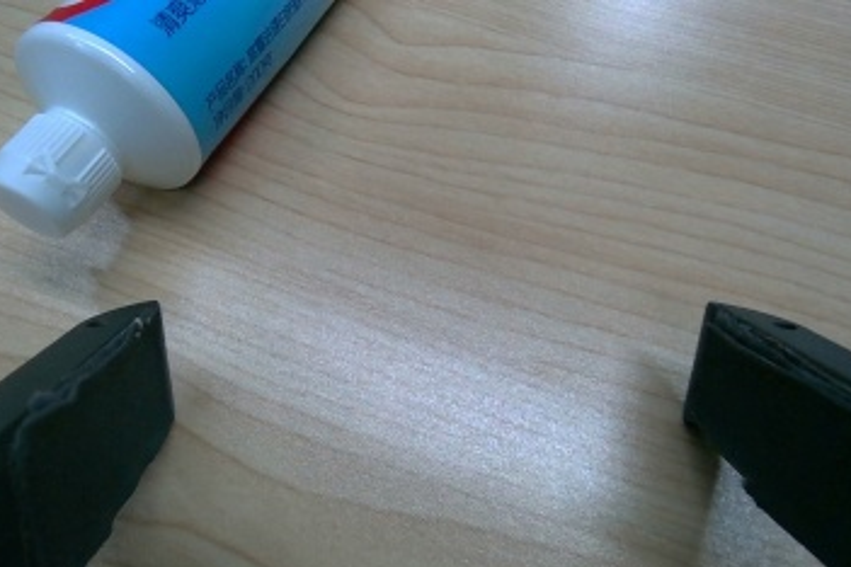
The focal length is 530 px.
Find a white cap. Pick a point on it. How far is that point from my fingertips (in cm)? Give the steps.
Where the fingertips would meet: pixel (421, 321), depth ≈ 11.2 cm
White cap: pixel (54, 178), depth ≈ 9.0 cm
Forward = object depth - fingertip depth = 9.0 - 11.2 = -2.2 cm
Right of the fingertips ≈ -6.5 cm
Down from the fingertips ≈ -2.6 cm
Distance = √(forward² + right² + down²) = √((-2.2)² + (-6.5)² + (-2.6)²) = 7.3 cm
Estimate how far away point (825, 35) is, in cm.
14.3
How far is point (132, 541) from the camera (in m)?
0.09
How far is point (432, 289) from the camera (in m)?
0.11
